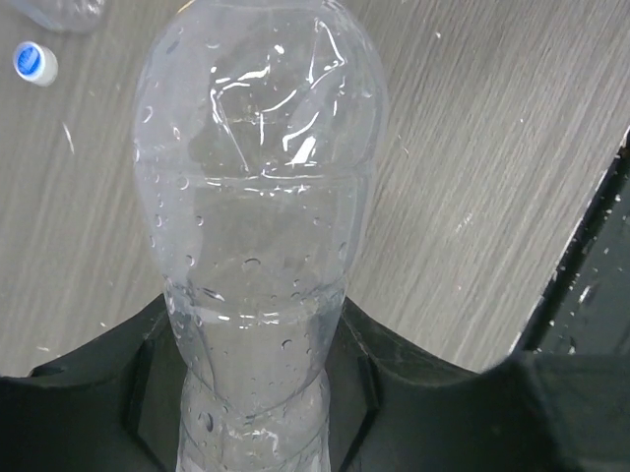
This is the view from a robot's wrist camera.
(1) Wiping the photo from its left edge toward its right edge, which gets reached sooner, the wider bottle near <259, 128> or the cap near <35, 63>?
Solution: the cap
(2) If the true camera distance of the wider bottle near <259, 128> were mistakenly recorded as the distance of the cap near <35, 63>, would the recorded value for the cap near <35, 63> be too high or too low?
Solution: too low
